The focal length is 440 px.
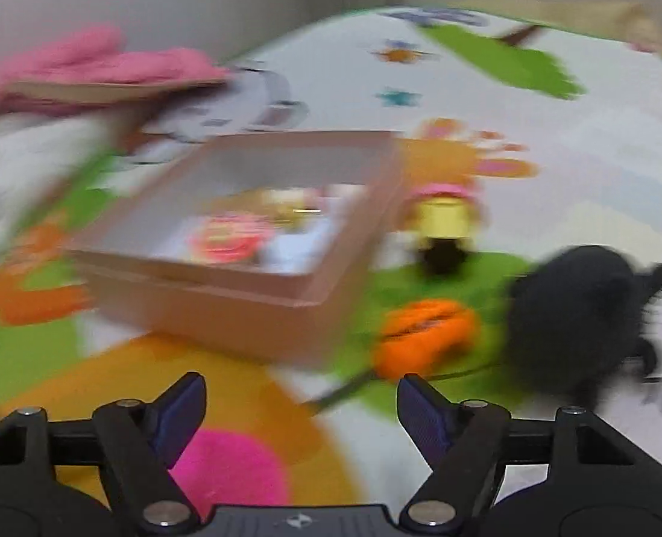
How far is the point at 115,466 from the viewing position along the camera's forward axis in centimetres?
6.3

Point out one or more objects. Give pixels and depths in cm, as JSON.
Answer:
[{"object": "blurred black toy", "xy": [582, 314], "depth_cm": 17.0}]

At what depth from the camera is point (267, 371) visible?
9.79 inches

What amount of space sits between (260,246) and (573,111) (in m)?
0.46

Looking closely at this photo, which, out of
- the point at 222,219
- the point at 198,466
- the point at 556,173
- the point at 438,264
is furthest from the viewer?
the point at 556,173

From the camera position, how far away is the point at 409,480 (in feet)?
0.60

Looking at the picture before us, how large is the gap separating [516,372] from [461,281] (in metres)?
0.10

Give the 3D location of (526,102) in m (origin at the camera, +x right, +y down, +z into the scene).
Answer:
(0.266, -0.223, 0.537)

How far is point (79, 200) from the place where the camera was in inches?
18.60

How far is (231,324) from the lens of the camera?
24.5cm

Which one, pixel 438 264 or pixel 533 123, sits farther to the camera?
pixel 533 123

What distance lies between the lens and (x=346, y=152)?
367mm

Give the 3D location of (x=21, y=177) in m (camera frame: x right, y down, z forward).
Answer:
(-0.387, -0.118, 0.463)

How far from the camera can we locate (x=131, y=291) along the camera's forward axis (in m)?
0.27

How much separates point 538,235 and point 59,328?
0.38 meters

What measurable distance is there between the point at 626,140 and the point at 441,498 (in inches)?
21.08

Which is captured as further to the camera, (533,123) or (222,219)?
(533,123)

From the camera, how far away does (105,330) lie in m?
0.30
